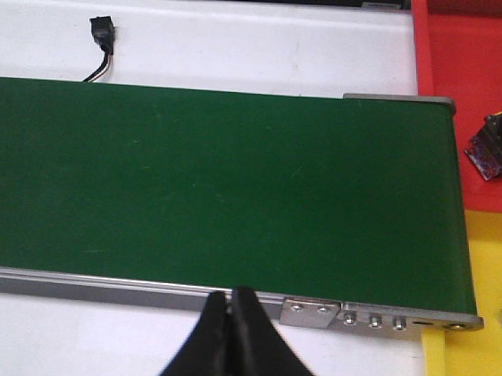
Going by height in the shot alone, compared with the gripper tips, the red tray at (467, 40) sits higher.
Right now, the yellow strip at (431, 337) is 21.9 centimetres from the gripper tips.
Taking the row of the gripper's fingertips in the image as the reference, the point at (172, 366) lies below it.
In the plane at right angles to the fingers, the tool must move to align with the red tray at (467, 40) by 22.4 centimetres right and 6.8 centimetres up.
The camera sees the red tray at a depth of 42.7 centimetres.
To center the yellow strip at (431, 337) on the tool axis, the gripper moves 12.6 centimetres right and 11.0 centimetres down.
